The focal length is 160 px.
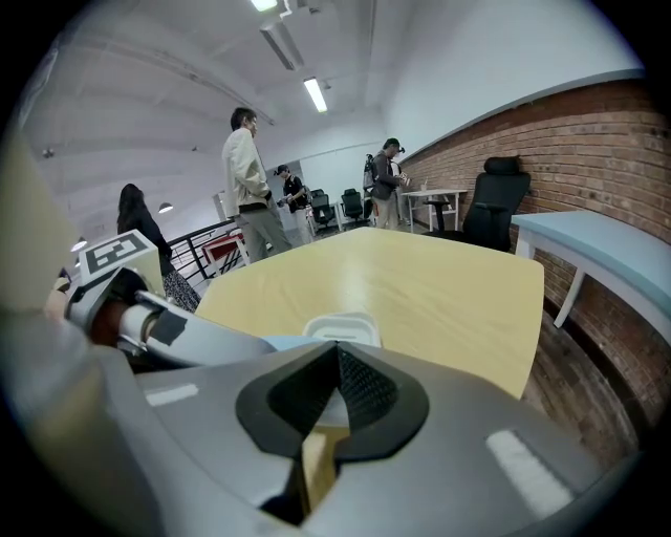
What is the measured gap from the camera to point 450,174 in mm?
1647

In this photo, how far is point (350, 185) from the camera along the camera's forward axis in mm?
3977

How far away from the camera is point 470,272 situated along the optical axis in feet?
0.74

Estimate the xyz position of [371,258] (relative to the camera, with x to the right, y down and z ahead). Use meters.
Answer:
(0.067, -0.016, 0.349)

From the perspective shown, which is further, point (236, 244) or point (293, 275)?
point (236, 244)

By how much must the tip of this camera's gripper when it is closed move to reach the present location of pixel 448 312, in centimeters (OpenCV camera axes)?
(13.5, 0.3, 6.0)

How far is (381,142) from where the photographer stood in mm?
3422

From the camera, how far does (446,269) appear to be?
25.0cm

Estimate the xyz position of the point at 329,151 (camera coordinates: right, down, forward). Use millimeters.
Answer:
(-312, -2987, 3621)

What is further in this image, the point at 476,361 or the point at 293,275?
the point at 293,275

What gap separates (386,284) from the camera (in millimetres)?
247

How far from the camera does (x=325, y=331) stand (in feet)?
0.52

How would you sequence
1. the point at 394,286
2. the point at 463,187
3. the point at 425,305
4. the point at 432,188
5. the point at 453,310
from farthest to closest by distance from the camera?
the point at 432,188 → the point at 463,187 → the point at 394,286 → the point at 425,305 → the point at 453,310

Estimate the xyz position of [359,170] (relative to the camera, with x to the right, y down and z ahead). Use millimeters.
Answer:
(458, -2506, 3792)

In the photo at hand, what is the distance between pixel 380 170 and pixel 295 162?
3277 millimetres

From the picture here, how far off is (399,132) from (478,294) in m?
3.72

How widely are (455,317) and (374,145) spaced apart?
4642 millimetres

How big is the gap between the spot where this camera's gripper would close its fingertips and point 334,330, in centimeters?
5.3

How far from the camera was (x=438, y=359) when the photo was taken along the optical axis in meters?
0.12

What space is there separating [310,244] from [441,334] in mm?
486

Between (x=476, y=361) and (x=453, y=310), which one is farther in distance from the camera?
(x=453, y=310)

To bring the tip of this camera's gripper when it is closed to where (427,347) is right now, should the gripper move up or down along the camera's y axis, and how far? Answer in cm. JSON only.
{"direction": "down", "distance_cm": 2.7}

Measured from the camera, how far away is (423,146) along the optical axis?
190.0 cm

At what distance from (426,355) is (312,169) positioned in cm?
465.3

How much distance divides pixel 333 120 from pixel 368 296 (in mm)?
4854

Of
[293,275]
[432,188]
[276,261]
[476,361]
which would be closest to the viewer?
[476,361]

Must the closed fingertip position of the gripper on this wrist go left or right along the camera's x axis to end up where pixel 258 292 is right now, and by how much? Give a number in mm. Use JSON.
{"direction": "left", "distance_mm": 164}
